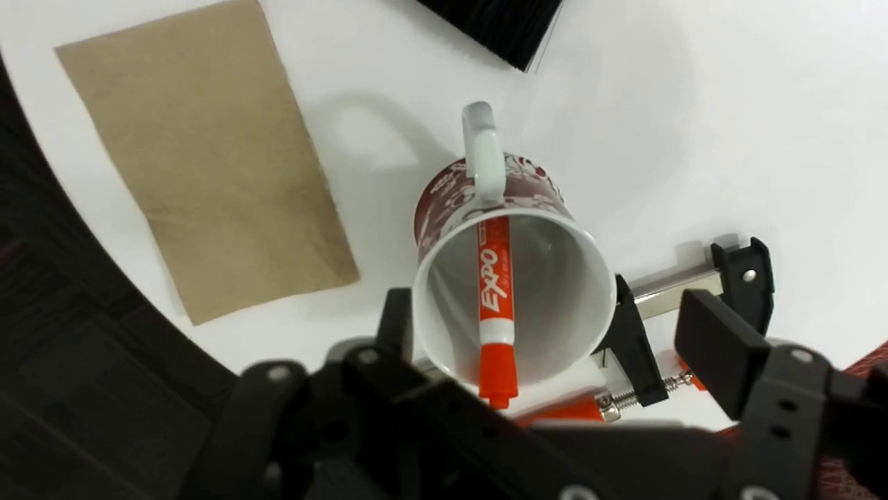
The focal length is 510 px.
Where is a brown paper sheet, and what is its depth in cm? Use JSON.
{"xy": [180, 78], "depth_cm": 26.2}
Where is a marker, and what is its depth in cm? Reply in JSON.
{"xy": [497, 380], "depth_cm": 22.7}
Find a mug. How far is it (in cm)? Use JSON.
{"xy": [491, 185], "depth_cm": 20.8}
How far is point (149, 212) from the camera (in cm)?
29.2
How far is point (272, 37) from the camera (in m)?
0.256
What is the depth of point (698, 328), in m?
0.148
